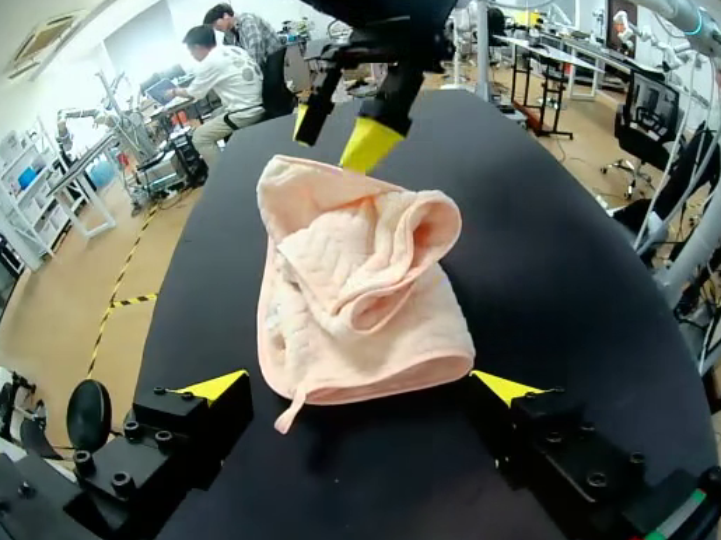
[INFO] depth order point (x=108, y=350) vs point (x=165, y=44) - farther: point (x=165, y=44)
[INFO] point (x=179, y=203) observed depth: 2.0 meters
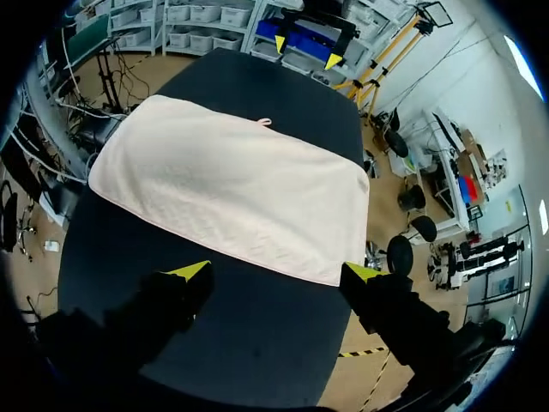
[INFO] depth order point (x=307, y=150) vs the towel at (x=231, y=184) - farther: point (x=307, y=150)
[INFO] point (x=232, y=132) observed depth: 0.4 meters
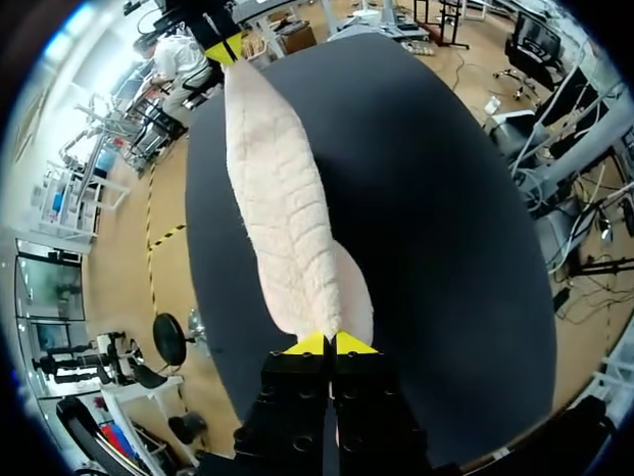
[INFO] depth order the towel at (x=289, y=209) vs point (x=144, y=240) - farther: point (x=144, y=240)
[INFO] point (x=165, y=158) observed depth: 1.8 meters
